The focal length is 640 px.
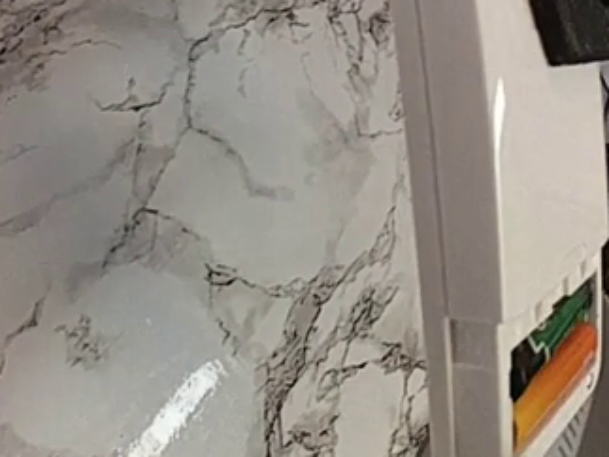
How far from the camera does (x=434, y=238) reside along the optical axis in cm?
9.1

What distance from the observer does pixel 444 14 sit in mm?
81

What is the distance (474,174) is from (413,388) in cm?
22.3

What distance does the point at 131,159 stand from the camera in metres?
0.217

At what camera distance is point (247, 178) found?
25.4 cm

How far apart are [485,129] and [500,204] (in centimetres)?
1.1

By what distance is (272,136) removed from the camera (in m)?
0.268

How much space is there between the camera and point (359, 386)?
10.51 inches

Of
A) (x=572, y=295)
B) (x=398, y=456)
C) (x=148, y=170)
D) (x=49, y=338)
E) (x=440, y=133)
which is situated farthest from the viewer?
(x=398, y=456)

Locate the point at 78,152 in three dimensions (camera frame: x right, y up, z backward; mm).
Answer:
(-76, 25, -203)

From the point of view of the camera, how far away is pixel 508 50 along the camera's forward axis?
8.4 cm

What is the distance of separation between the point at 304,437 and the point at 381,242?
103 millimetres

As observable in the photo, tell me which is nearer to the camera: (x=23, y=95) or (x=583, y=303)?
(x=583, y=303)

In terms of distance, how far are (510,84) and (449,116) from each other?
10mm

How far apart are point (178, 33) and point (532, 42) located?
0.607 feet

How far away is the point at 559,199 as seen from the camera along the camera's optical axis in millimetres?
100

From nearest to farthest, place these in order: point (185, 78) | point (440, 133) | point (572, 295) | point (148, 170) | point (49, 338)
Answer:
point (440, 133)
point (572, 295)
point (49, 338)
point (148, 170)
point (185, 78)

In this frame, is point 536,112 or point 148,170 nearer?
point 536,112

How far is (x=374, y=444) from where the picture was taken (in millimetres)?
264

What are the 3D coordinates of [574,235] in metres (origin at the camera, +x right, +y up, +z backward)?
(0.047, -0.002, -0.106)

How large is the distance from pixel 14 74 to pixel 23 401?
4.11 inches

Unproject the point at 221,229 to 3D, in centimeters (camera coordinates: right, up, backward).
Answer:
(-3.1, 0.0, -23.8)

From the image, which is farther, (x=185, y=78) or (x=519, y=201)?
(x=185, y=78)
